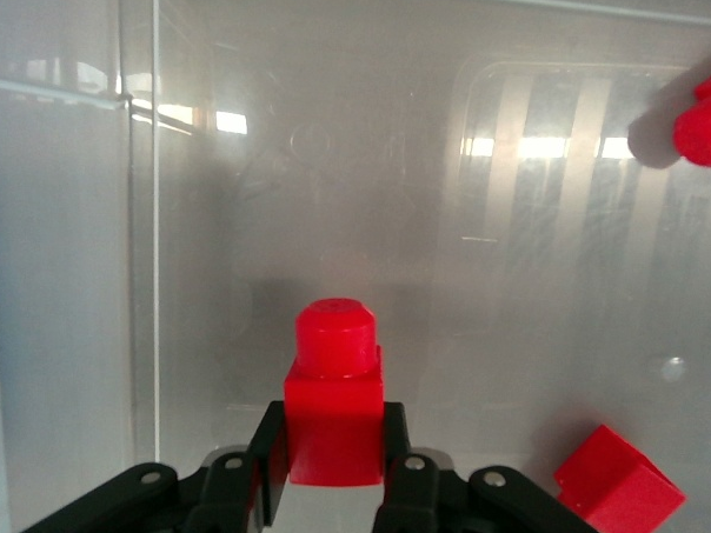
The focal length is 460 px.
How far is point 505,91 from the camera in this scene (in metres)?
0.191

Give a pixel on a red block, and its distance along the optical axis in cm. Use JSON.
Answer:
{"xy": [332, 398], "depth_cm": 13.9}

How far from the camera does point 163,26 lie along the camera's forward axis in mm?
186

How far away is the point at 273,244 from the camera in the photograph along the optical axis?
0.204 metres

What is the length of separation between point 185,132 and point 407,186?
0.097 meters

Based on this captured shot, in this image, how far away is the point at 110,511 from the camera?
3.88 inches

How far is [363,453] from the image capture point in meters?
0.142

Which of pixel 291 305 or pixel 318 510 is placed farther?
pixel 318 510

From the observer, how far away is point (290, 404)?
14.1cm

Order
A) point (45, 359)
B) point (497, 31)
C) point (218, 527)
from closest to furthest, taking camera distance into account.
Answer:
1. point (218, 527)
2. point (497, 31)
3. point (45, 359)

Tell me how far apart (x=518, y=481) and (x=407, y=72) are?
157mm

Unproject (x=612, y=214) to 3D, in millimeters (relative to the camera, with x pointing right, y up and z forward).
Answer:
(115, 23, 202)

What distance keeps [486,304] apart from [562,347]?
0.044 meters

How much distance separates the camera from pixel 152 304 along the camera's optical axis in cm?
21.0

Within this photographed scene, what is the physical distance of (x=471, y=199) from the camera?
20.0 cm

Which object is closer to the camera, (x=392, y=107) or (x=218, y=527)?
(x=218, y=527)

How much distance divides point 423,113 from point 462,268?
0.070 m

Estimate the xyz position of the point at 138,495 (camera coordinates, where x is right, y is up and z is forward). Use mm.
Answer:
(-50, -53, 103)
